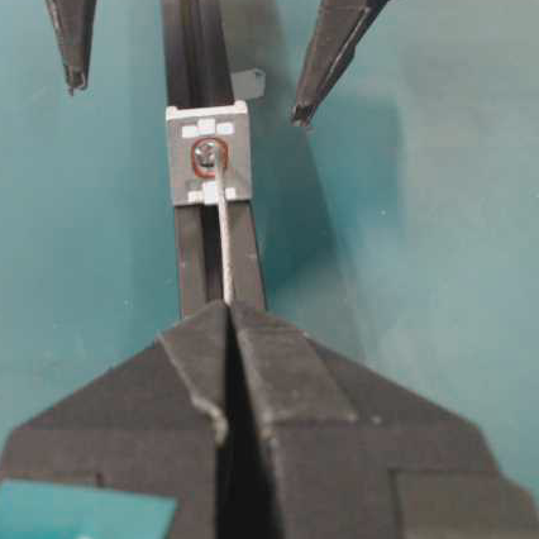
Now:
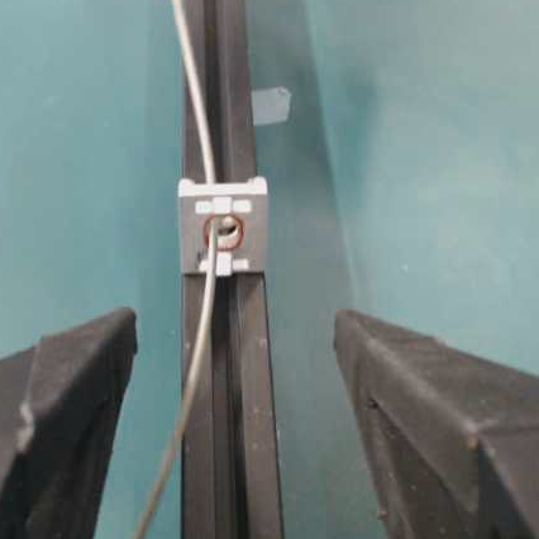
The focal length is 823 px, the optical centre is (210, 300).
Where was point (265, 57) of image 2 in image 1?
[238, 44]
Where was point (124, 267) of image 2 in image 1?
[117, 228]
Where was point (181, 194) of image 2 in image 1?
[168, 117]
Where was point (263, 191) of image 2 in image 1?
[244, 111]
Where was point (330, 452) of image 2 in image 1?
hidden
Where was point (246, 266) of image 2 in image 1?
[233, 194]
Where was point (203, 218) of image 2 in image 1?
[190, 143]
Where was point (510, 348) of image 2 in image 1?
[488, 275]
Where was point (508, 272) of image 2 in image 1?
[481, 211]
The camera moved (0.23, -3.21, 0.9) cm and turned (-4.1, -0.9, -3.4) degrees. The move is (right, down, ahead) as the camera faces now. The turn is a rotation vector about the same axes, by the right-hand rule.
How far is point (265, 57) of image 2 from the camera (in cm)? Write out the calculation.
In image 1: (238, 44)
Lens distortion: small
Corrected for the turn = (238, 44) rotated by (4.1, 0.9, 3.4) degrees = (269, -20)
Shift in y = -20 − 57 = -77 px
Pixels from centre = -20 − 300 = -320 px
Depth = (focal length × move down − pixels from centre × move ahead) / shift = (823 × (-3.21) − (-320) × 0.9) / (-77) = (-2641.83 − (-288)) / (-77) = -2353.83 / (-77) = 30.6 cm
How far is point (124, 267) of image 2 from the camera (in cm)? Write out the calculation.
In image 1: (117, 228)
Lens distortion: small
Corrected for the turn = (117, 228) rotated by (4.1, 0.9, 3.4) degrees = (136, 163)
Shift in y = 163 − 267 = -104 px
Pixels from centre = 163 − 300 = -137 px
Depth = (focal length × move down − pixels from centre × move ahead) / shift = (823 × (-3.21) − (-137) × 0.9) / (-104) = (-2641.83 − (-123.3)) / (-104) = -2518.53 / (-104) = 24.2 cm
